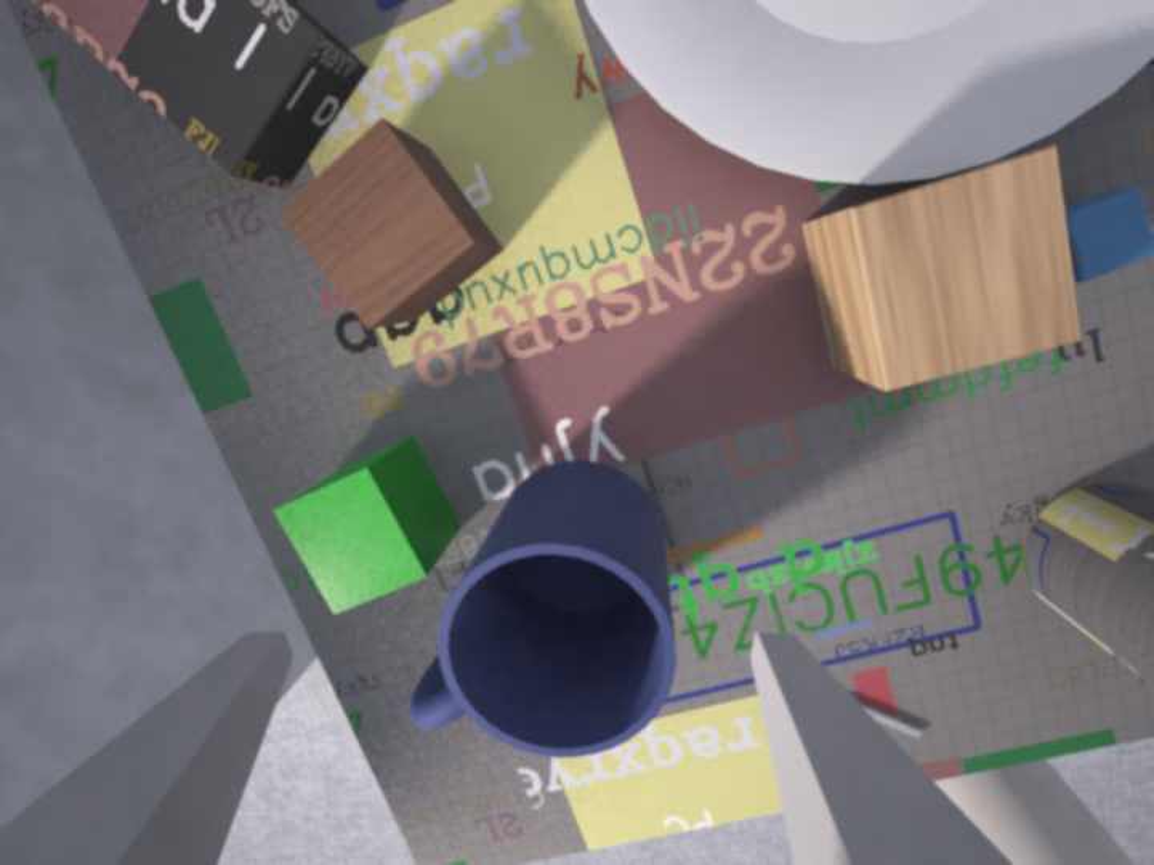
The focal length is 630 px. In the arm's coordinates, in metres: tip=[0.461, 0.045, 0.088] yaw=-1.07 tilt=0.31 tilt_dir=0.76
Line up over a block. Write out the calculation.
Block: pixel (371, 526)
Where the gripper would land: (594, 416)
Offset right in the image ≈ -0.073 m
Offset up in the image ≈ -0.030 m
Image right, in the arm's axes = (cos(yaw), sin(yaw)) = (cos(-1.07), sin(-1.07)) = (0.480, -0.877)
Image up, in the arm's axes = (-sin(yaw), cos(yaw)) = (0.877, 0.480)
Move = offset right × image right + offset up × image up = -0.073 × (0.480, -0.877) + (-0.030) × (0.877, 0.480) = (-0.061, 0.050) m
Target = tip + move = (0.461, 0.045) + (-0.061, 0.050) = (0.400, 0.095) m
Length of the move = √((-0.061)² + 0.050²) = 0.079 m
Already lined up (within 0.02 m)? 0.079 ≥ 0.02, so no
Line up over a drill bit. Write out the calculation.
Drill bit: pixel (893, 721)
Where the gripper would land: (594, 416)
Offset right in the image ≈ 0.124 m
Offset up in the image ≈ -0.125 m
Image right, in the arm's axes = (cos(yaw), sin(yaw)) = (cos(-1.07), sin(-1.07)) = (0.480, -0.877)
Image up, in the arm's axes = (-sin(yaw), cos(yaw)) = (0.877, 0.480)
Move = offset right × image right + offset up × image up = 0.124 × (0.480, -0.877) + (-0.125) × (0.877, 0.480) = (-0.050, -0.169) m
Target = tip + move = (0.461, 0.045) + (-0.050, -0.169) = (0.411, -0.124) m
Length of the move = √((-0.050)² + (-0.169)²) = 0.176 m
Already lined up (within 0.02 m)? 0.176 ≥ 0.02, so no
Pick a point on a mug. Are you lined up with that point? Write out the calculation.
Mug: pixel (560, 619)
Where the gripper would land: (594, 416)
Offset right in the image ≈ -0.013 m
Offset up in the image ≈ -0.082 m
Image right, in the arm's axes = (cos(yaw), sin(yaw)) = (cos(-1.07), sin(-1.07)) = (0.480, -0.877)
Image up, in the arm's axes = (-sin(yaw), cos(yaw)) = (0.877, 0.480)
Move = offset right × image right + offset up × image up = -0.013 × (0.480, -0.877) + (-0.082) × (0.877, 0.480) = (-0.078, -0.028) m
Target = tip + move = (0.461, 0.045) + (-0.078, -0.028) = (0.383, 0.017) m
Length of the move = √((-0.078)² + (-0.028)²) = 0.083 m
Lined up (within 0.02 m)? 0.083 ≥ 0.02, so no
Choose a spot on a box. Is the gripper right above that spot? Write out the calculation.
Box: pixel (225, 72)
Where the gripper would land: (594, 416)
Offset right in the image ≈ -0.113 m
Offset up in the image ≈ 0.114 m
Image right, in the arm's axes = (cos(yaw), sin(yaw)) = (cos(-1.07), sin(-1.07)) = (0.480, -0.877)
Image up, in the arm's axes = (-sin(yaw), cos(yaw)) = (0.877, 0.480)
Move = offset right × image right + offset up × image up = -0.113 × (0.480, -0.877) + 0.114 × (0.877, 0.480) = (0.046, 0.154) m
Target = tip + move = (0.461, 0.045) + (0.046, 0.154) = (0.507, 0.199) m
Length of the move = √(0.046² + 0.154²) = 0.161 m
Lined up (within 0.02 m)? 0.161 ≥ 0.02, so no
